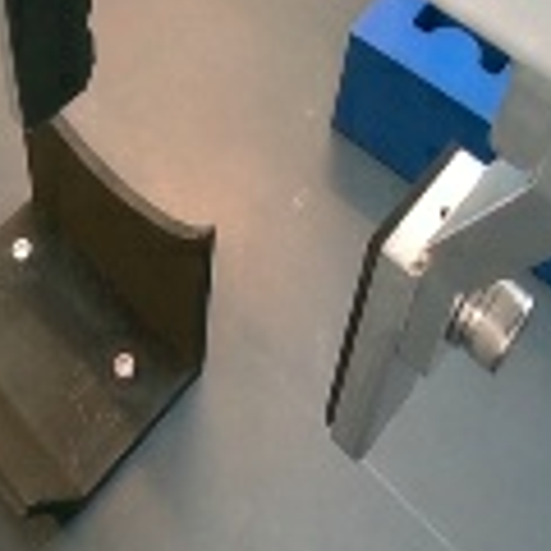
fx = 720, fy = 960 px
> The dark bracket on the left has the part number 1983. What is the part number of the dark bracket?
1983
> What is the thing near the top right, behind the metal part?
It is a blue block with a dark cutout in its top.
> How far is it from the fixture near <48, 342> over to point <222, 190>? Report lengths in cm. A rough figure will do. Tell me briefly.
12 cm
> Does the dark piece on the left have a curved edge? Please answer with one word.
Yes
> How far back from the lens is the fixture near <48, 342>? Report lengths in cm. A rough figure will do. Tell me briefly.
I'd say 33 cm.
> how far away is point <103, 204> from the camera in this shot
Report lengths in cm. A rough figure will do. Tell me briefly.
Somewhere near 32 cm.
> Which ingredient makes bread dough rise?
Yeast
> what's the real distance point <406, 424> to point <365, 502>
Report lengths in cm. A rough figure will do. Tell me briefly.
4 cm or so.
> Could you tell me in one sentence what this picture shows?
A close-up view shows a dark curved bracket on the left and a metal part with a knob on the right, above a plain grey surface with a blue block on it.
